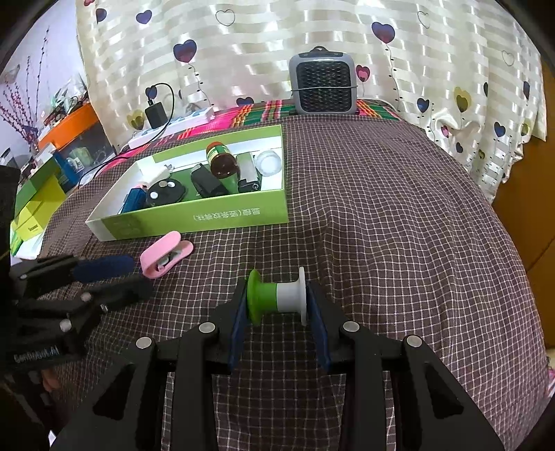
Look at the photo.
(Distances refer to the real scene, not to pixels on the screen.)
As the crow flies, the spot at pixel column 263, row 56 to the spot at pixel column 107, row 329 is 0.588 meters.
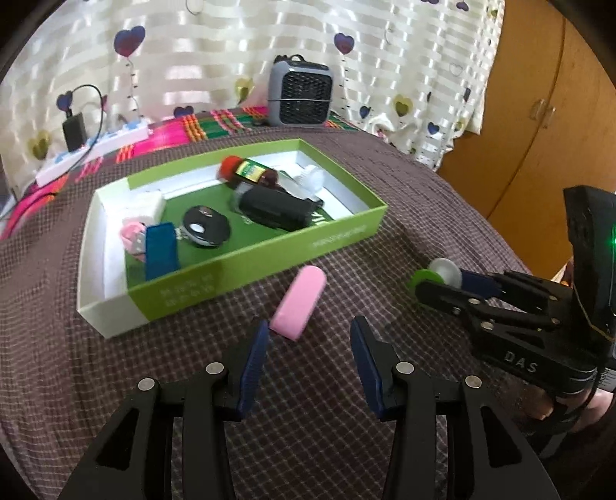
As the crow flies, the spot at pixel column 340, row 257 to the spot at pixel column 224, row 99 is 0.475 meters.
